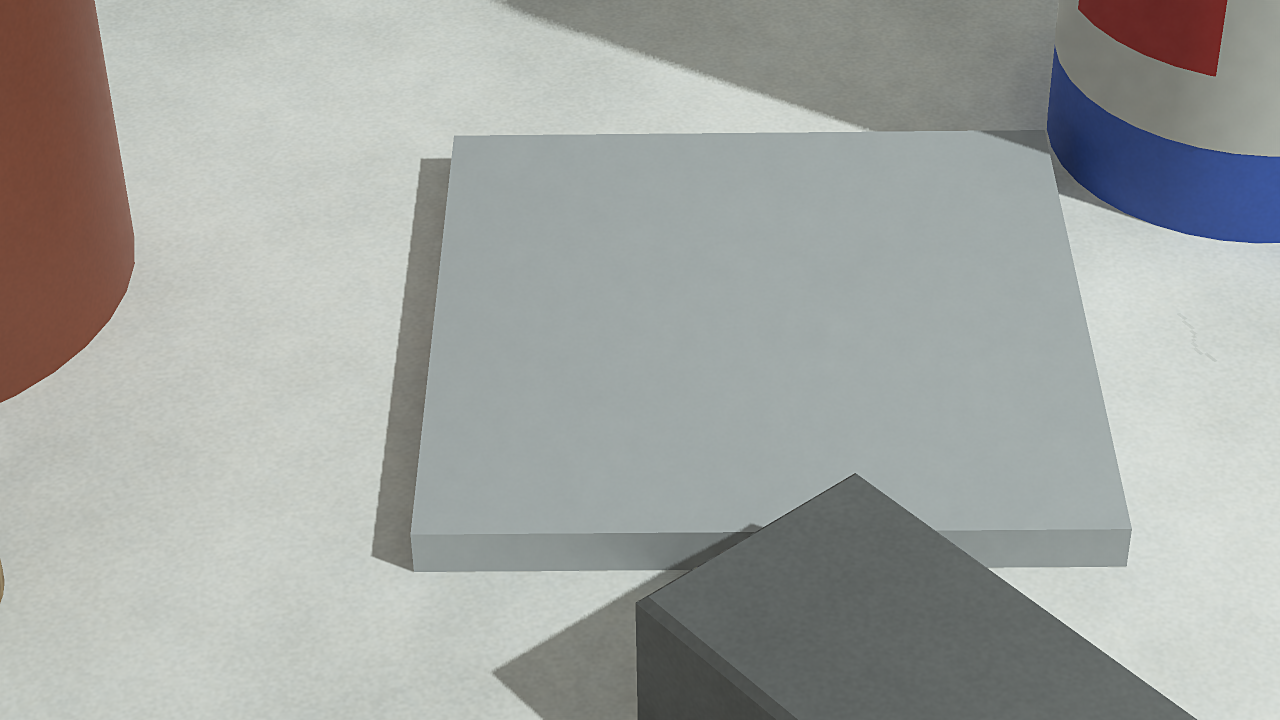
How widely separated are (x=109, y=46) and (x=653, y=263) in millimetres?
112

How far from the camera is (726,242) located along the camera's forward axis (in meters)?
0.36

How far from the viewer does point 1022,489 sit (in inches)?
12.37

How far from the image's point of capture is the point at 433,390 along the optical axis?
0.33m

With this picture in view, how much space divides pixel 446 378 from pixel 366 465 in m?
0.02

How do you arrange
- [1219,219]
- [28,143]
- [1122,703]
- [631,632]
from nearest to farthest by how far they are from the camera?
[1122,703], [631,632], [28,143], [1219,219]

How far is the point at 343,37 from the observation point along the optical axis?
412 mm

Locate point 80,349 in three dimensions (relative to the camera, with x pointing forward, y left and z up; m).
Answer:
(0.348, 0.076, 0.001)

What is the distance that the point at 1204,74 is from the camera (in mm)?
350

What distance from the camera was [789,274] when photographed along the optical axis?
1.147ft

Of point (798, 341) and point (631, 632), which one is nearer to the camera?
point (631, 632)

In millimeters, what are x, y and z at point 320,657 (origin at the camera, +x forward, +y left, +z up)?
(302, 38, -35)

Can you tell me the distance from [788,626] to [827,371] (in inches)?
2.53

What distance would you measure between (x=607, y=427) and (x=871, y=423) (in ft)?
0.11

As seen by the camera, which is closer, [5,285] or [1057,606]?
[1057,606]

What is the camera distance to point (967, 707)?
26.6 cm

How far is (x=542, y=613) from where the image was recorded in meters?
0.31
